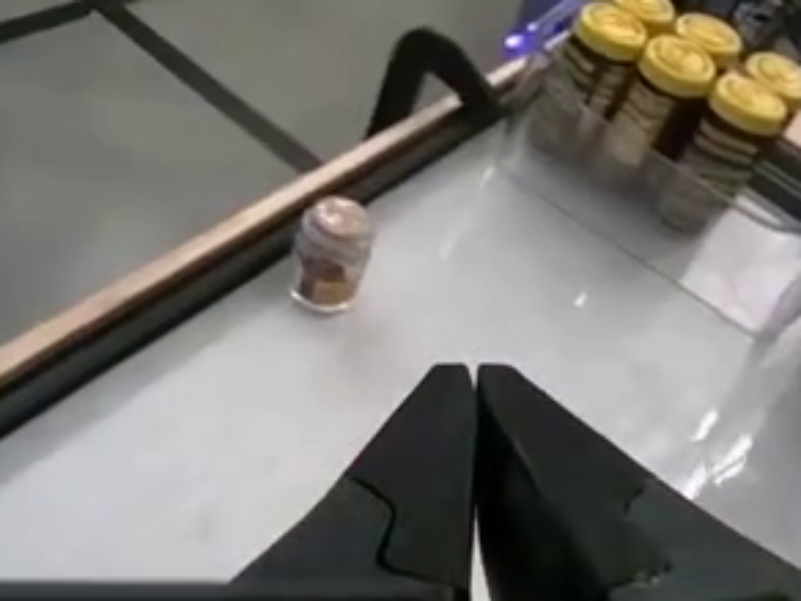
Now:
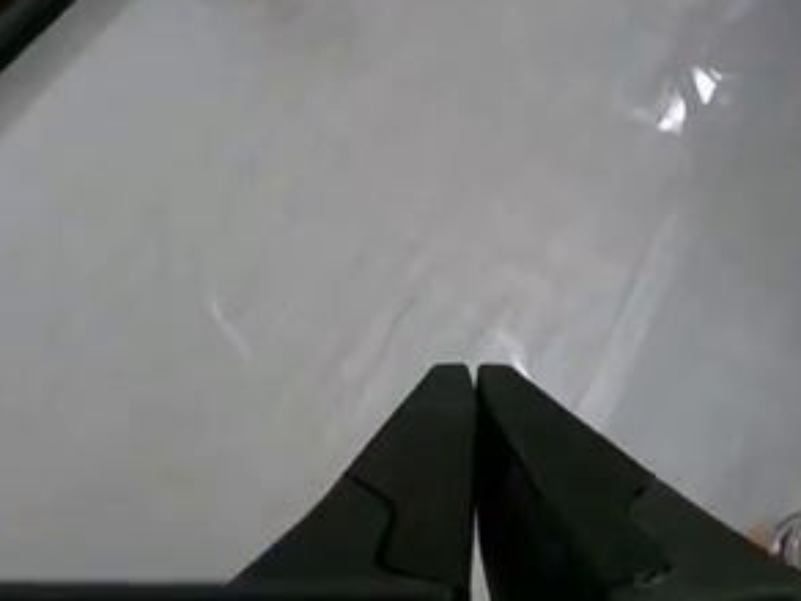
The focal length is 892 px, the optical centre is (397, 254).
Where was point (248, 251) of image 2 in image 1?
hidden
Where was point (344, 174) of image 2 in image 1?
hidden
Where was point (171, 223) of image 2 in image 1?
[220, 530]
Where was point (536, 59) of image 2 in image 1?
hidden
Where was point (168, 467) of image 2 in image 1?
out of view
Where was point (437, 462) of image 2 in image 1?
on the gripper
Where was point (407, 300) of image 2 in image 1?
out of view
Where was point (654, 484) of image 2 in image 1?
on the gripper
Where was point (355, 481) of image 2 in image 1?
on the gripper
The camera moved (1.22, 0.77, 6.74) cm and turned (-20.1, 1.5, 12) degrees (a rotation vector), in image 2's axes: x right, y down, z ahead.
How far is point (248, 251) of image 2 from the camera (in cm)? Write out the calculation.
In image 1: hidden, so can't triangulate
Estimated depth ≈ 35.6 cm
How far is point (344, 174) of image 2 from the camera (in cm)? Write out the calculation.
In image 1: hidden, so can't triangulate
Estimated depth ≈ 37.8 cm
